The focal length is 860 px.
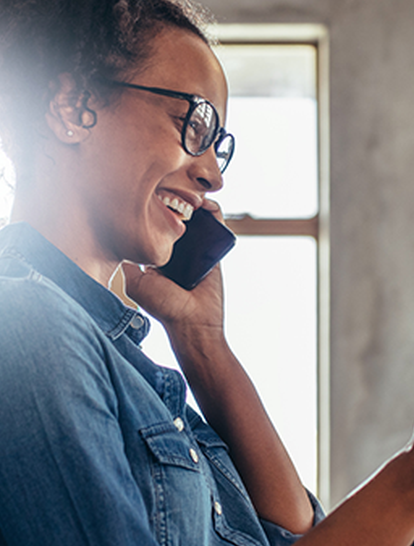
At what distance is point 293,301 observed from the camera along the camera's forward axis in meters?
3.28

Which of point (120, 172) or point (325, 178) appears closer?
point (120, 172)

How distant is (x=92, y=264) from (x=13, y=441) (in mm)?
327

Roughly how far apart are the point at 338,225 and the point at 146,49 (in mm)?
2277

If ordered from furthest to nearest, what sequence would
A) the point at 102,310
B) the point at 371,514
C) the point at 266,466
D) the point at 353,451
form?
the point at 353,451, the point at 266,466, the point at 102,310, the point at 371,514

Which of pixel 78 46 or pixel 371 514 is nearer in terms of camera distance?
pixel 371 514

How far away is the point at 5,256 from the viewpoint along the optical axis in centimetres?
85

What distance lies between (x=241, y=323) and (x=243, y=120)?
0.81m

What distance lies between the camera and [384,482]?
2.17 ft

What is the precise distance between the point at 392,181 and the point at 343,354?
2.22ft

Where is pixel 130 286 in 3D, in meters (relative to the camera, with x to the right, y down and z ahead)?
(-0.11, 0.02, 1.23)

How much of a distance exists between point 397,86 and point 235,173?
0.70m

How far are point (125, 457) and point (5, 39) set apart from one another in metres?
0.51

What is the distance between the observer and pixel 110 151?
0.92m

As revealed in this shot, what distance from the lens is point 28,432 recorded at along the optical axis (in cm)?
63

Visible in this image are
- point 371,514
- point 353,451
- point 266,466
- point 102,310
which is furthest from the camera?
point 353,451

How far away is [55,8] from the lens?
94 centimetres

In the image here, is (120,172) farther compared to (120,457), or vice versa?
(120,172)

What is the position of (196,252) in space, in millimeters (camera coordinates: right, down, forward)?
(-15, -29, 1230)

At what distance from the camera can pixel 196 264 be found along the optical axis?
1.24 m

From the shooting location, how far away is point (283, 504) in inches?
41.7

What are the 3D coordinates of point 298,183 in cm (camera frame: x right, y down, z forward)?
(36, -35, 334)

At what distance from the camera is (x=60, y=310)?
71 cm
